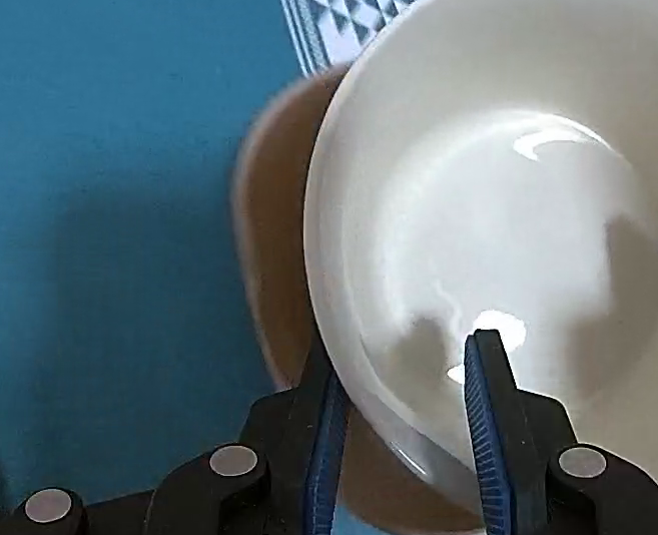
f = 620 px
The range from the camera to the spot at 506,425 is 9 cm.
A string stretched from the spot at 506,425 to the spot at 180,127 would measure 21 cm.
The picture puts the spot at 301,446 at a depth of 9 cm.
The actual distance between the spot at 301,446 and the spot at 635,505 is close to 5 cm.
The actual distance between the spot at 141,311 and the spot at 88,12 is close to 15 cm.
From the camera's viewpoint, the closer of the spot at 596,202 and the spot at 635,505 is the spot at 635,505.
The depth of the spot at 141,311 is 24 cm.
